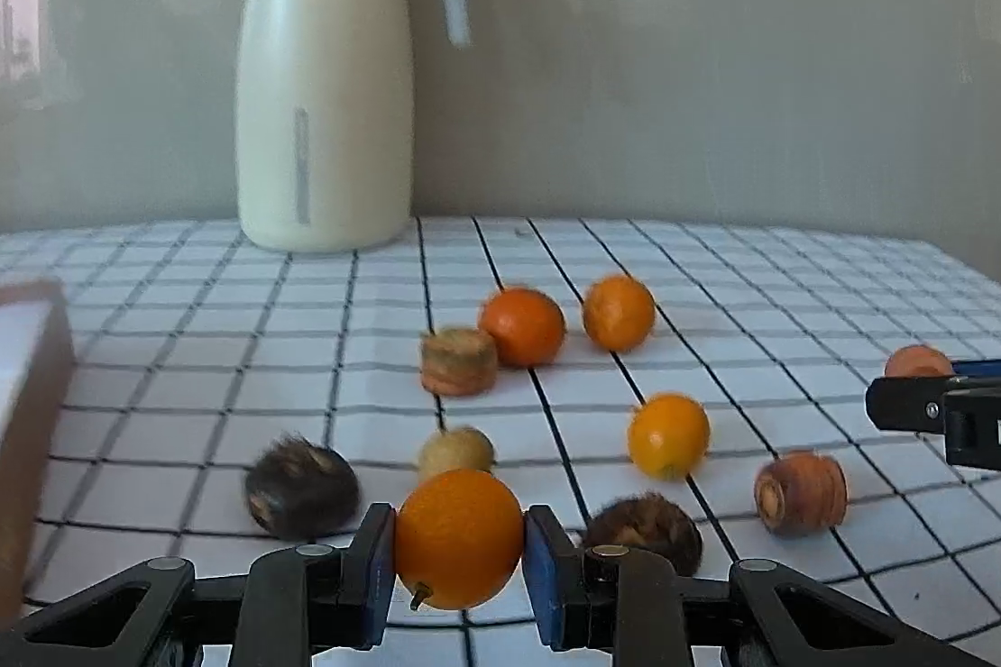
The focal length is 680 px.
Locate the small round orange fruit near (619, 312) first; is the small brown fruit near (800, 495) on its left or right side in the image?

Right

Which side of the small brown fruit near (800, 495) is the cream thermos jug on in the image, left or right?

Left

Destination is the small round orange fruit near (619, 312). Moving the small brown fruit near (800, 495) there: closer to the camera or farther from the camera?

Farther

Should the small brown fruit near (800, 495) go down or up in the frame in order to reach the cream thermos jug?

Up

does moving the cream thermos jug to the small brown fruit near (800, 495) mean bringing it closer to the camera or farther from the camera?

Closer

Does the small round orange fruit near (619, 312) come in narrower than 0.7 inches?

No

